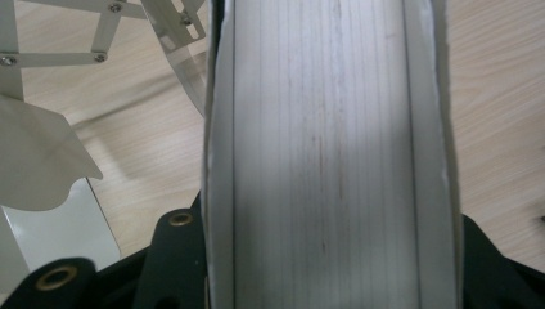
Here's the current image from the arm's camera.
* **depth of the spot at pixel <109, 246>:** 28.1 centimeters
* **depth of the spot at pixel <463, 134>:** 30.4 centimeters
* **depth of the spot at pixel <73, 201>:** 28.2 centimeters
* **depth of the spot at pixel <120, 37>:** 29.7 centimeters
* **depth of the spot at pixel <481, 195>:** 30.0 centimeters
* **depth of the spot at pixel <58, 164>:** 21.3 centimeters
